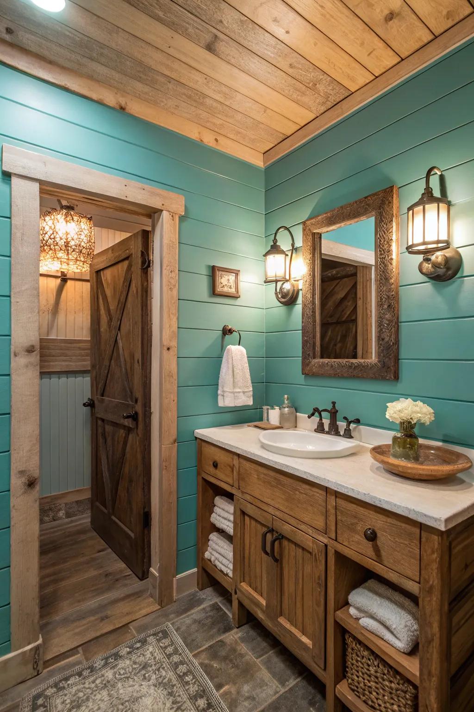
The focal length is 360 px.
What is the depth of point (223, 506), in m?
1.946
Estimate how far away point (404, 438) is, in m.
1.294
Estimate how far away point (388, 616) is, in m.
1.158
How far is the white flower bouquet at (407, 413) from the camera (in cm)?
130.3
